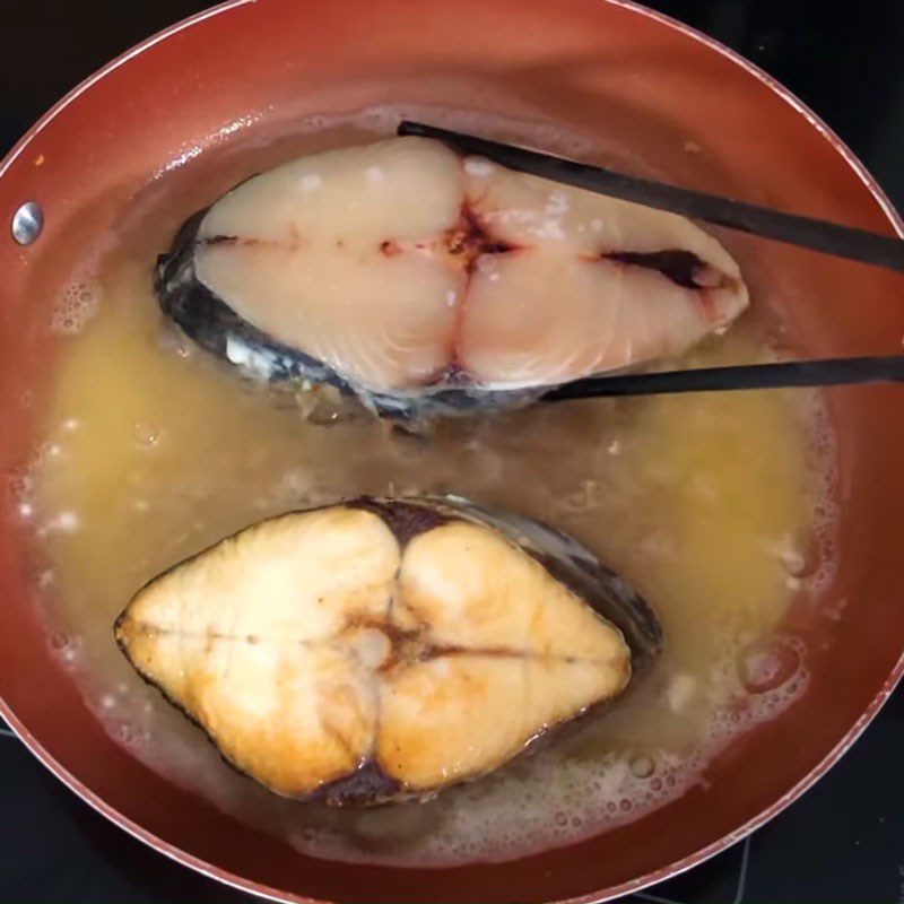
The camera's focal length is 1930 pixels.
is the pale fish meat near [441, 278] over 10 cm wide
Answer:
no
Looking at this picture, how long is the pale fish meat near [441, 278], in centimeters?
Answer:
It measures roughly 14.5 cm.
